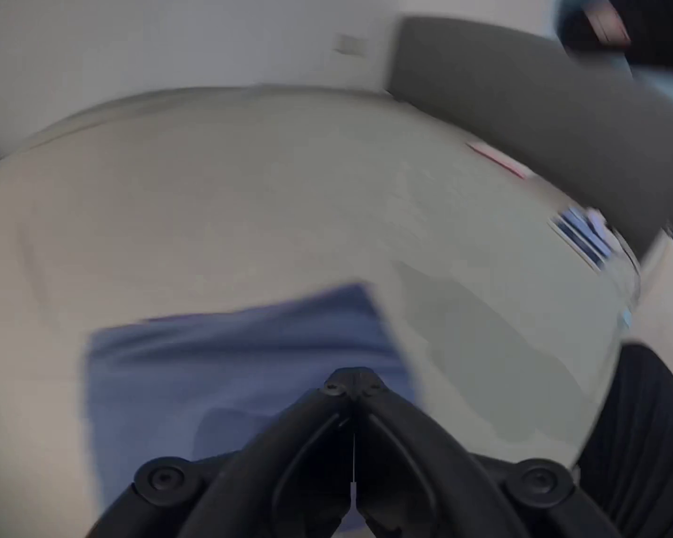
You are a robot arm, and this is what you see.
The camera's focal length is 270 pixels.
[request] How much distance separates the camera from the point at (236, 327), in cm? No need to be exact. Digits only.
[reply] 21
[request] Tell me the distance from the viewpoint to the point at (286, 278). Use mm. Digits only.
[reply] 268
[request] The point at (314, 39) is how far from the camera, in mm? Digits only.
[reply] 988
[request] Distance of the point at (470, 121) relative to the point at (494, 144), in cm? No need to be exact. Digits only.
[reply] 16
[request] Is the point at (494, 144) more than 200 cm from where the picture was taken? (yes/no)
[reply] no
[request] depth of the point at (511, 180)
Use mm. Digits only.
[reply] 630
